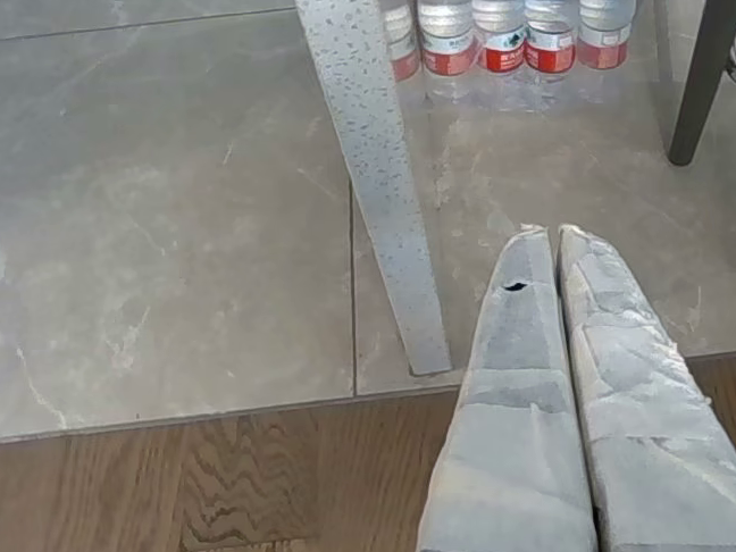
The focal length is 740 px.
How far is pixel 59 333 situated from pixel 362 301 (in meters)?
0.33

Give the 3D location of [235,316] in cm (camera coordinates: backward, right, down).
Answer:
(-83.9, -13.9, 4.4)

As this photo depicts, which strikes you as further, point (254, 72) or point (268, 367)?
point (254, 72)

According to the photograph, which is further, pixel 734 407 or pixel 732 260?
pixel 732 260

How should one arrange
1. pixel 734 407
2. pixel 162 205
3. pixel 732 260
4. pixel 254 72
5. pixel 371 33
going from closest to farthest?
pixel 371 33 < pixel 734 407 < pixel 732 260 < pixel 162 205 < pixel 254 72

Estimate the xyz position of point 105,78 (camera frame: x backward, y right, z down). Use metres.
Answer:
(-1.077, -0.349, -0.266)

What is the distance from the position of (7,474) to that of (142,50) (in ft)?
1.95

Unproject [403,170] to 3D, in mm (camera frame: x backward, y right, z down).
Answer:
(-494, 25, -69)

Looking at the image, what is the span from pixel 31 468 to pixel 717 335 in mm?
704

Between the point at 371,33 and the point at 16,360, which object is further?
the point at 16,360

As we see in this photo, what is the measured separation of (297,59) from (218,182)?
0.737 feet

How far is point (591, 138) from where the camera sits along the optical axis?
0.90 meters

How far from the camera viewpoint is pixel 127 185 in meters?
0.97

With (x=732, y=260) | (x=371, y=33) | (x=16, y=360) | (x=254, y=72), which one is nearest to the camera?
(x=371, y=33)

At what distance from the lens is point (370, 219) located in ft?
1.76

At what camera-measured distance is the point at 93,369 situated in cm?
83.4

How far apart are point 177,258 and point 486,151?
0.38m

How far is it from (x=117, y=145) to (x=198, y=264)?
228 mm

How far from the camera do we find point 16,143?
3.388ft

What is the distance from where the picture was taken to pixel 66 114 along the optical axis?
1.05 meters

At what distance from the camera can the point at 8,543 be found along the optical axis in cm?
75.1

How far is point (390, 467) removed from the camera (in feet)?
2.37

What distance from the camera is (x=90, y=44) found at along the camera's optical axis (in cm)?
111.9
